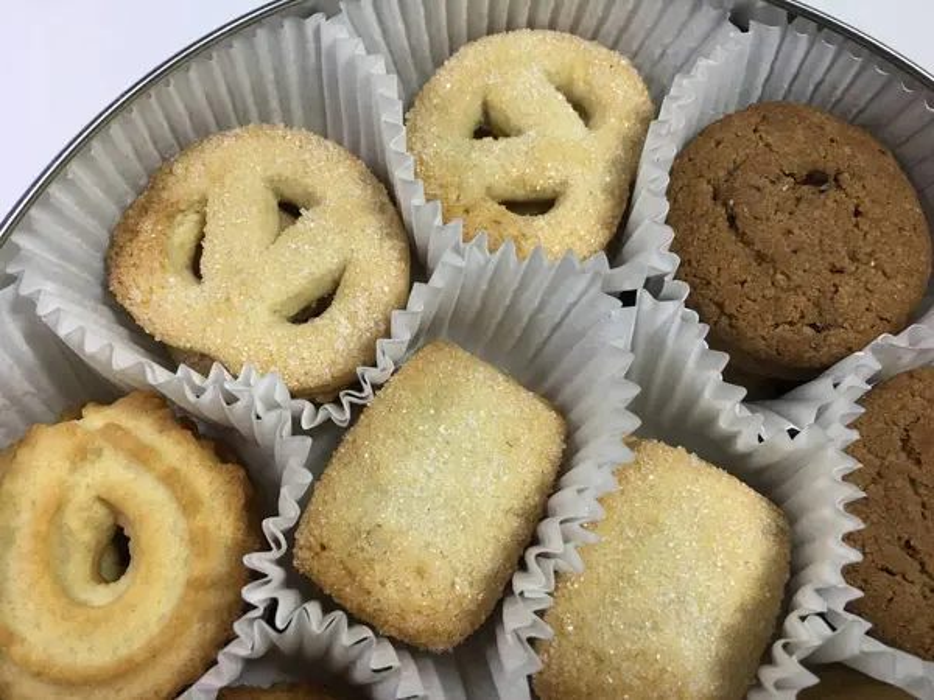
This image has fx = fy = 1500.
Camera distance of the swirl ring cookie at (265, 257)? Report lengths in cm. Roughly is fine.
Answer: 25cm
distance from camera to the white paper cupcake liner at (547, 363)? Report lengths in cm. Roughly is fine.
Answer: 26cm
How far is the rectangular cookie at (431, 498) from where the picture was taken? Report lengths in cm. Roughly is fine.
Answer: 23cm
